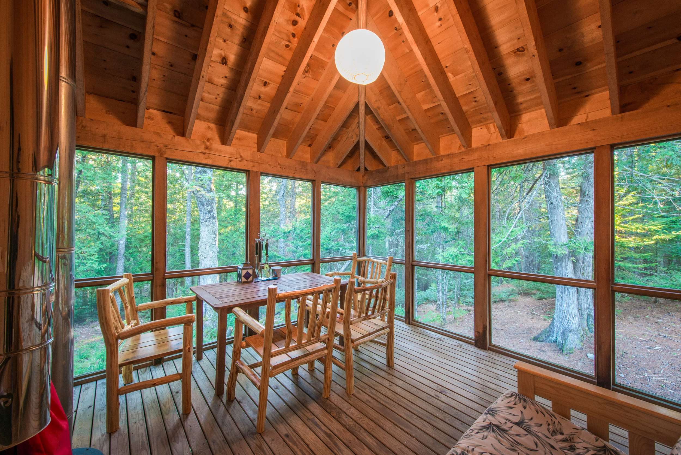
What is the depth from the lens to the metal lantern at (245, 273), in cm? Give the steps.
Edge pixels: (246, 262), (246, 282)
Real size parallel to the image plane ≈ 23.5 cm
Size in pixels = 282 − 262 = 20 px
Focal length ≈ 270 px
Distance from the camera = focal length × real size / size in pixels = 270 × 23.5 / 20 = 317.2 cm
